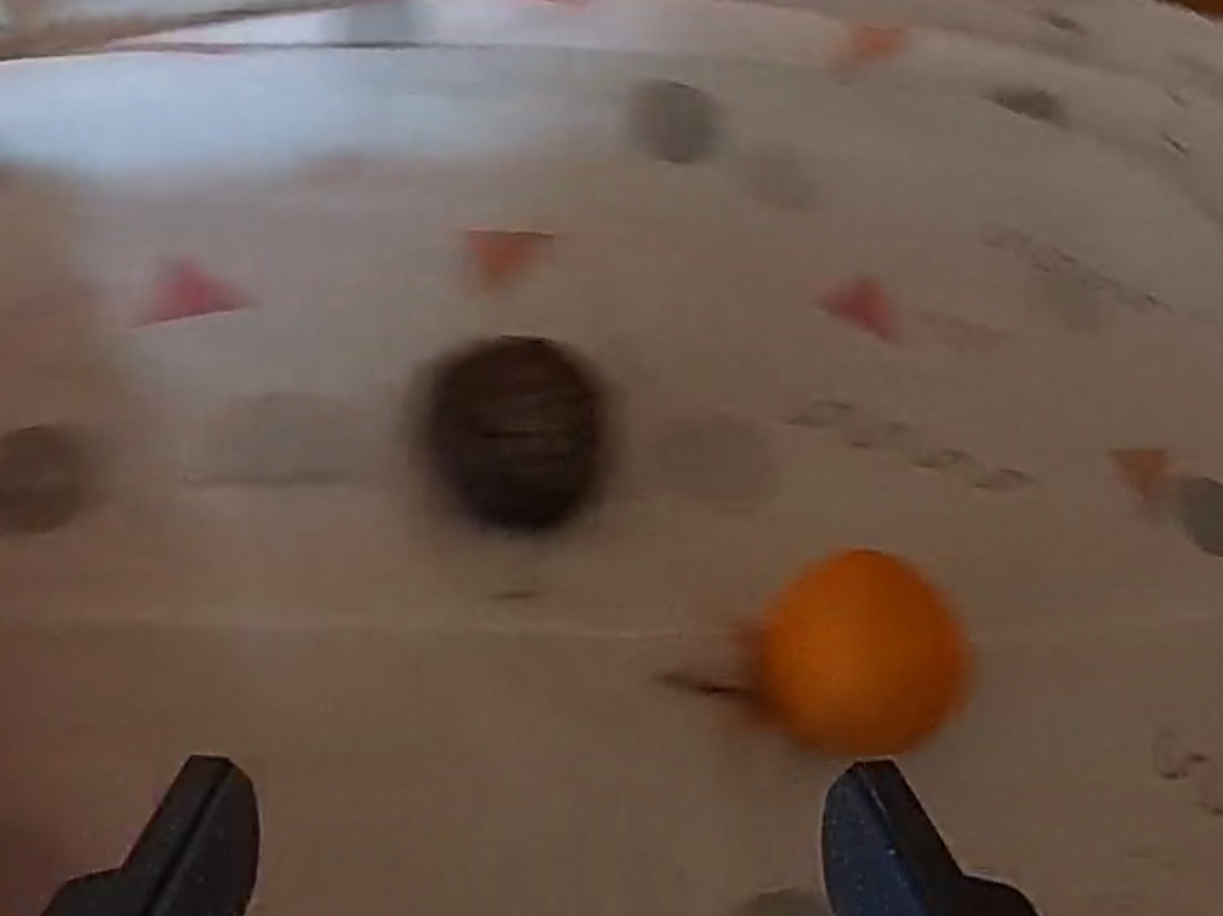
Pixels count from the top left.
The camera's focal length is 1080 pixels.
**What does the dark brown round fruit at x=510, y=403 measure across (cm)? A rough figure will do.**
~4 centimeters.

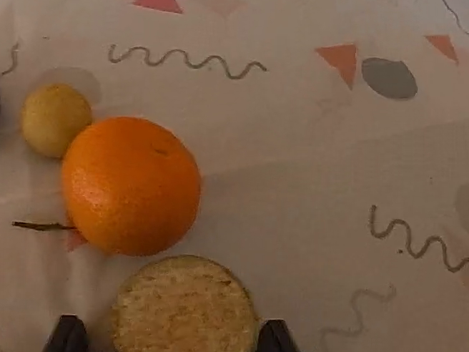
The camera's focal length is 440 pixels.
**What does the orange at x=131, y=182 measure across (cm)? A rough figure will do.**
~4 centimeters.

